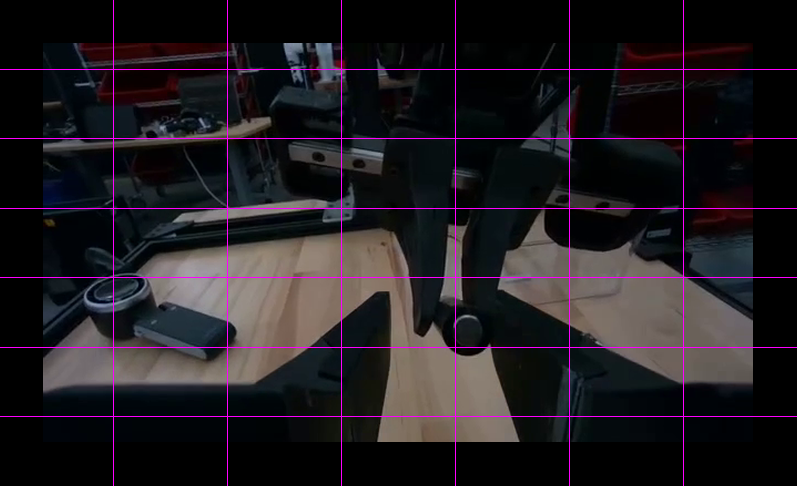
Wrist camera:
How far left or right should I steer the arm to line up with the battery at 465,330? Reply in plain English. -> From here, 9 millimeters to the right.
